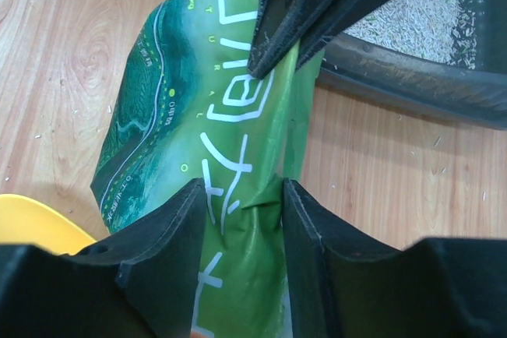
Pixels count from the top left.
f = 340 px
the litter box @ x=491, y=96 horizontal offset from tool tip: Right 23.8 cm.
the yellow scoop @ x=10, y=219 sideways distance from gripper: Left 15.1 cm.
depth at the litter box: 30.8 cm.
